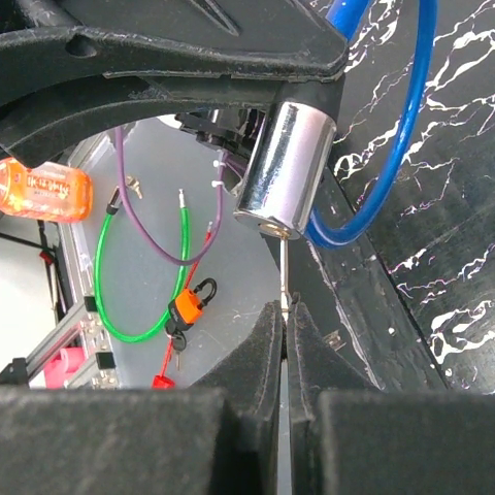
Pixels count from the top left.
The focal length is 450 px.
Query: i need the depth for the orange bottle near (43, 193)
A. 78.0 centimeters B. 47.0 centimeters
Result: A
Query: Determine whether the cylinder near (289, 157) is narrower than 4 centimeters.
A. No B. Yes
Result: B
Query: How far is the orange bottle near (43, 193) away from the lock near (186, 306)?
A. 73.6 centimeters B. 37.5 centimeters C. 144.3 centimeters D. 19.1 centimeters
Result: B
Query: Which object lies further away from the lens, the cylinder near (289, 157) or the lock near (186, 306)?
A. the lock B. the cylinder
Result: A
